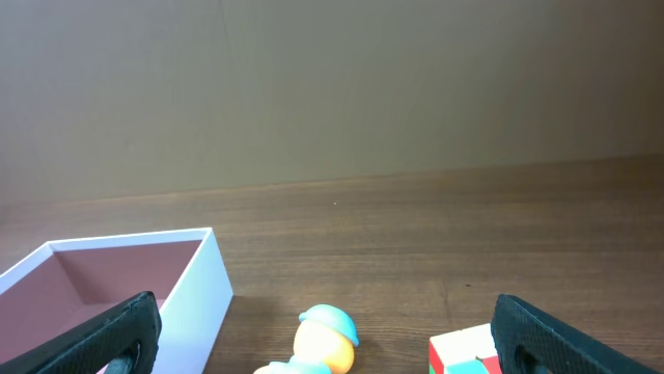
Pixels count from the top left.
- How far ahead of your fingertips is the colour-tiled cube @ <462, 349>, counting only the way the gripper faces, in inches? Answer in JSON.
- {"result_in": 3.5}
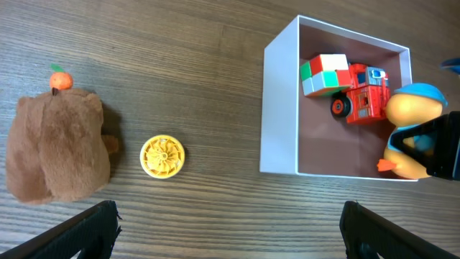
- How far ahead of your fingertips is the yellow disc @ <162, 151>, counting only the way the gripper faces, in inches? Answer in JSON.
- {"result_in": 6.4}
